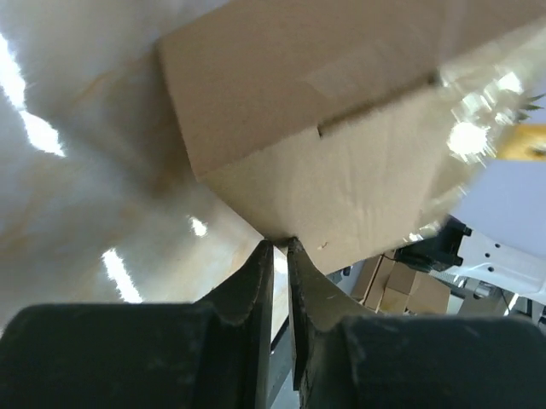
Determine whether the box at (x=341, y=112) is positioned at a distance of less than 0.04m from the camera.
No

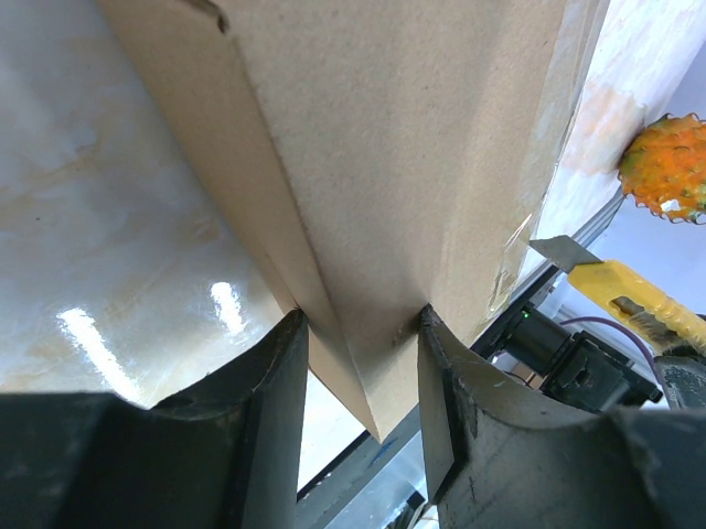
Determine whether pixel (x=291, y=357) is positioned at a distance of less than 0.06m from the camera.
No

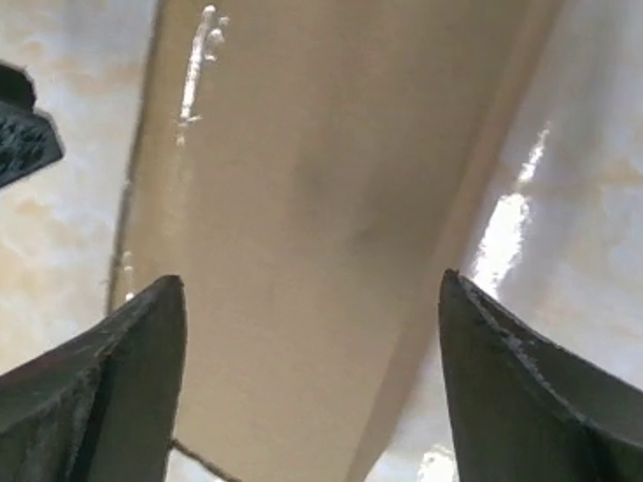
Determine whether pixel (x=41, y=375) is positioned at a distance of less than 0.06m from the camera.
No

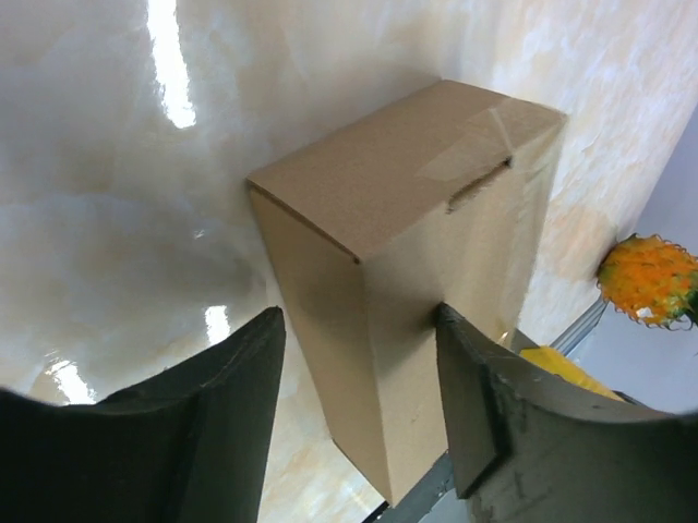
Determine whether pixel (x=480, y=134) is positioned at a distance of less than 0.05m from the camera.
No

